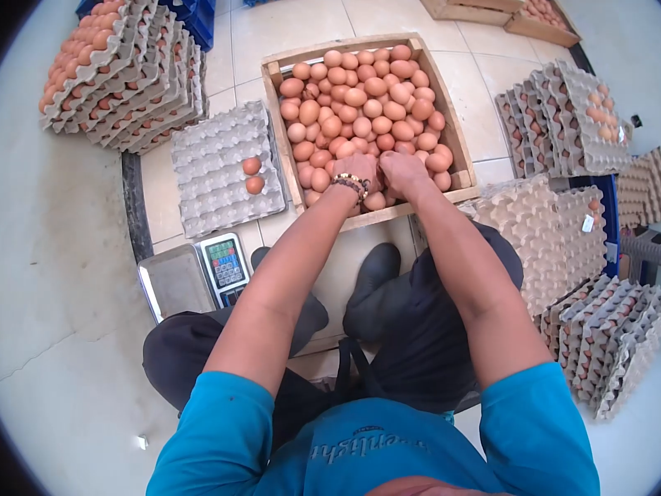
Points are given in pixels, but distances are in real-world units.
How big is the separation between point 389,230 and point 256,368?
544 mm

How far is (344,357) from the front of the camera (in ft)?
1.663

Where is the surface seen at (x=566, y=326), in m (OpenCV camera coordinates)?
(0.662, 0.235, 0.458)

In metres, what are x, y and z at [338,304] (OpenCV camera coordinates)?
(0.022, 0.161, 0.715)

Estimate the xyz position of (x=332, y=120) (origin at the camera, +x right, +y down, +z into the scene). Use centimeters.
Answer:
(0.1, -27.5, 50.4)

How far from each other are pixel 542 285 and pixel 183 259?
34.60 inches

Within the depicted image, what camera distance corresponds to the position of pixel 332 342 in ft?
2.202

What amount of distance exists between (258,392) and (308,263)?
154 mm

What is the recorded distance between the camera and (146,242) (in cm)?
64.9

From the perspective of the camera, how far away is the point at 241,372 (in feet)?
0.610

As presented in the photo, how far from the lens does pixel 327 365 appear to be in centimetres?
57.5

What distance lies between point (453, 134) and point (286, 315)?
1.614 feet

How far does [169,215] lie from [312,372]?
61.9 cm

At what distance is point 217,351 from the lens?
202 millimetres

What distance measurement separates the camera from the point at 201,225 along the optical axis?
620 mm

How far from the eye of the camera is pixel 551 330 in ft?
1.709

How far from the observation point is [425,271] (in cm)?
35.7
